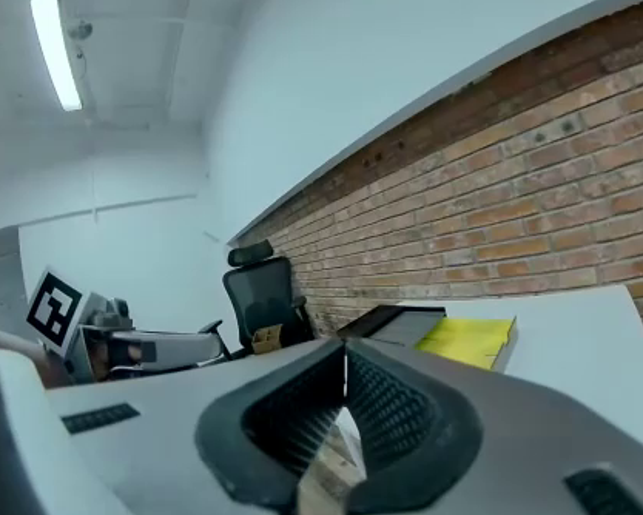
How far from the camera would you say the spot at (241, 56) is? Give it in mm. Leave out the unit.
1379
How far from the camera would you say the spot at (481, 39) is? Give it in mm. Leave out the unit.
336
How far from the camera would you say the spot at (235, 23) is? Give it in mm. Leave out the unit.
1310
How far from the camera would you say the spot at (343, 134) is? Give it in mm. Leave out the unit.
813
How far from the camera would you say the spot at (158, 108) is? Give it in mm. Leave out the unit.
2190
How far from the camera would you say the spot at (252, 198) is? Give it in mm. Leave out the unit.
1695
